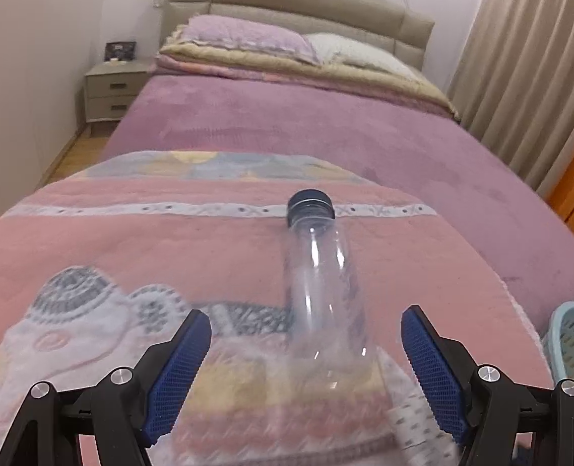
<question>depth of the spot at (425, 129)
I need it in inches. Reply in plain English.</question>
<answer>The camera is 50 in from the spot at (425, 129).</answer>
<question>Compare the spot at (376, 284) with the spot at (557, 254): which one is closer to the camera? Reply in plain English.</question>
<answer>Should be the spot at (376, 284).</answer>
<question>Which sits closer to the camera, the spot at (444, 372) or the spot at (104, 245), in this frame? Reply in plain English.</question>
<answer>Pretty sure it's the spot at (444, 372).</answer>
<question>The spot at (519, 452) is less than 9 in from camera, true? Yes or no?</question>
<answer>yes</answer>
